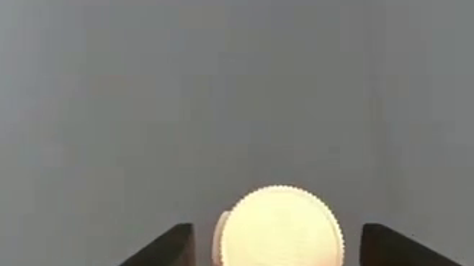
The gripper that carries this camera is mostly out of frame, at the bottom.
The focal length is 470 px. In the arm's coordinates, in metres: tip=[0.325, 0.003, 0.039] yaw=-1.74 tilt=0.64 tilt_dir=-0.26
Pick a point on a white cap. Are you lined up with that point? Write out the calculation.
White cap: at (280, 252)
Spot straight below the gripper: (290, 248)
Gap right in the picture ~ -0.006 m
Gap up in the picture ~ -0.002 m
Picture right, in the arm's axes = (cos(yaw), sin(yaw)) = (cos(-1.74), sin(-1.74)) = (-0.168, -0.986)
Picture up, in the arm's axes = (-sin(yaw), cos(yaw)) = (0.986, -0.168)
Move = gap right * picture right + gap up * picture up = -0.006 * (-0.168, -0.986) + (-0.002) * (0.986, -0.168) = (-0.001, 0.006) m
New position = tip + move = (0.325, 0.003) + (-0.001, 0.006) = (0.324, 0.009) m
Distance to move = sqrt((-0.001)**2 + 0.006**2) = 0.006 m
Lined up (within 0.02 m)? 0.006 < 0.02, so yes
